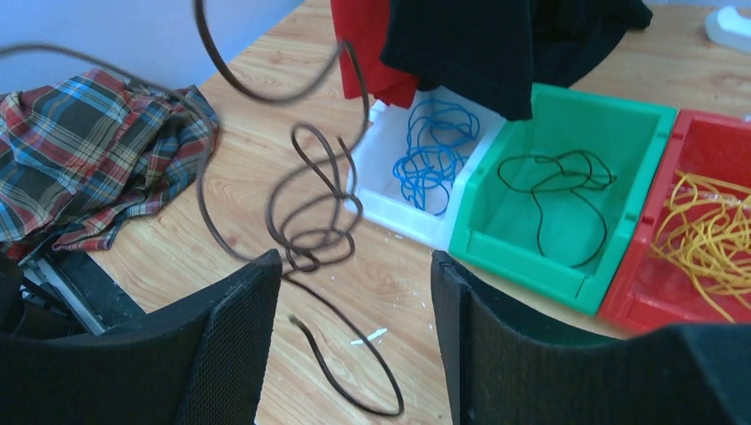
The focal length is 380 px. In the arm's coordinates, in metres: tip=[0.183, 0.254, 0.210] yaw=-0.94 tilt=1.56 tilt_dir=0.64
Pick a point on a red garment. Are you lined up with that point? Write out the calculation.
Red garment: pixel (398, 81)
Spot straight below the gripper: (423, 393)
Error right in the image: about 0.012 m (measured parallel to the ground, though from here the point appears left of the landing spot)
Error up in the image: about 0.232 m
Image right, in the arm's axes = (cos(yaw), sin(yaw)) = (cos(-0.94), sin(-0.94)) = (0.590, -0.808)
Image up, in the arm's axes = (-sin(yaw), cos(yaw)) = (0.808, 0.590)
Move = error right * image right + error up * image up = 0.012 * (0.590, -0.808) + 0.232 * (0.808, 0.590) = (0.195, 0.127) m
Target = tip + move = (0.183, 0.254) + (0.195, 0.127) = (0.378, 0.381) m
Length of the move = sqrt(0.195^2 + 0.127^2) = 0.233 m
Lined up (within 0.02 m)? 0.233 >= 0.02, so no
